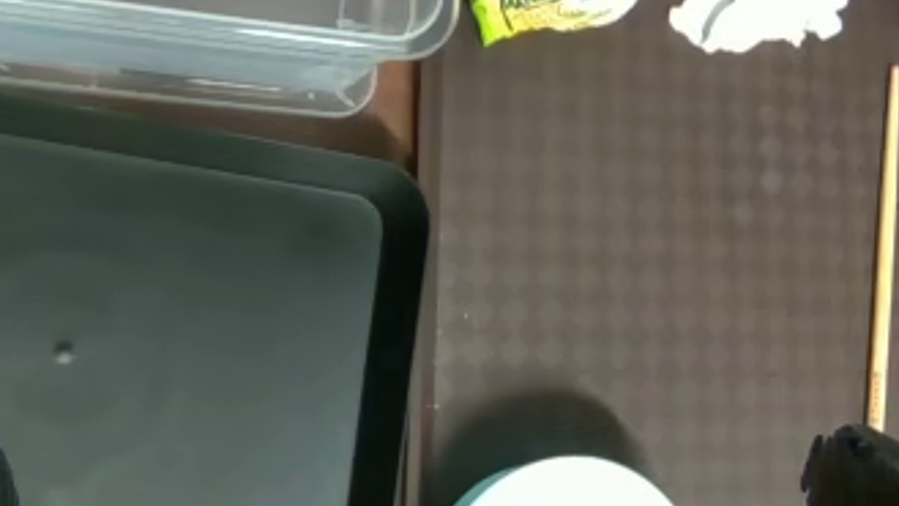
the black tray located at (105, 285) sideways distance from gripper ... 0.12m left
camera range to the black tray located at (105, 285) ... 0.36m
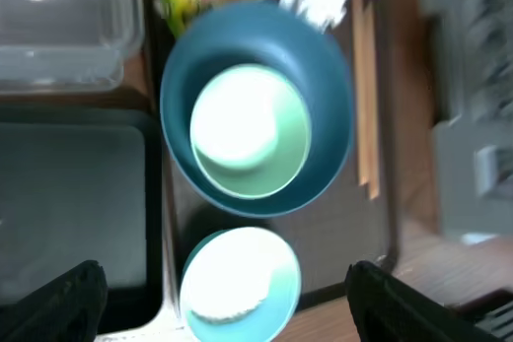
the black tray located at (31, 174) sideways distance from gripper ... 0.17m left
camera range to the blue bowl located at (248, 33) ... 0.31m
